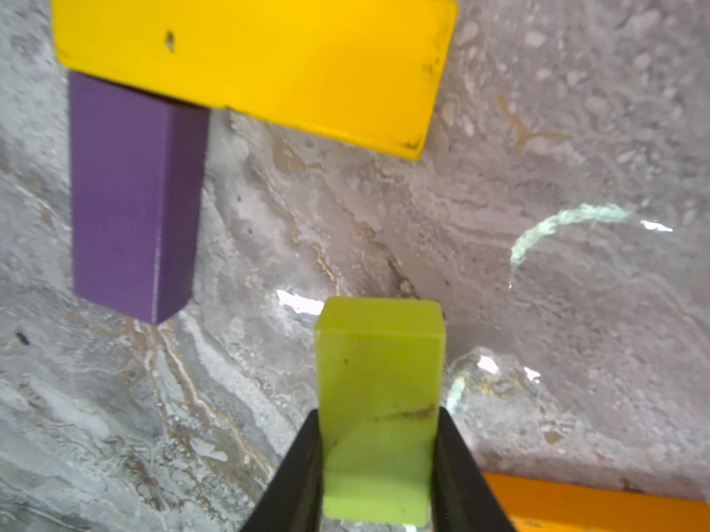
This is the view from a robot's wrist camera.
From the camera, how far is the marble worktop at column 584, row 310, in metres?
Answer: Roughly 0.091 metres.
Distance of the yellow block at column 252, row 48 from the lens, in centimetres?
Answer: Somewhere near 7.0 centimetres.
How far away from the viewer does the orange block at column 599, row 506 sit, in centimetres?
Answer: The depth is 10.2 centimetres.
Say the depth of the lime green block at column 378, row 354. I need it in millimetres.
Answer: Depth: 73 millimetres.
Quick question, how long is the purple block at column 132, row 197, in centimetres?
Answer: It comes to about 6.0 centimetres.
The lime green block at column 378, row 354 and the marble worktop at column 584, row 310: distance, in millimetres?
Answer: ~62 millimetres
